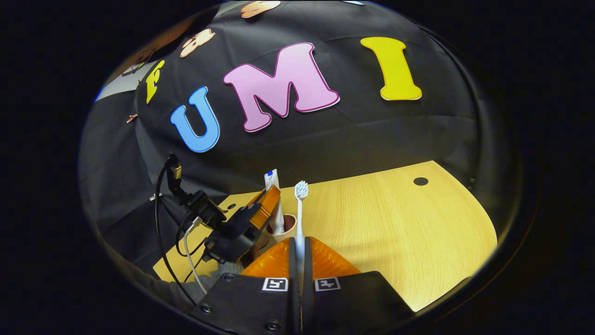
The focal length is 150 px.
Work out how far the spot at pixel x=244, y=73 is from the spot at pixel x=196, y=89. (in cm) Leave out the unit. 26.1
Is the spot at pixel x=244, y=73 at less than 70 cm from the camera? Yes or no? Yes.
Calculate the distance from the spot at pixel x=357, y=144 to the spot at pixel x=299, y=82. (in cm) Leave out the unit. 31.4
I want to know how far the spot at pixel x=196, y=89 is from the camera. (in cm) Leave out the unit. 44.7
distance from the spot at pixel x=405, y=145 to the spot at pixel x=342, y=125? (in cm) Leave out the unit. 25.8
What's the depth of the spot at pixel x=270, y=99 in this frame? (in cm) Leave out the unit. 45.0
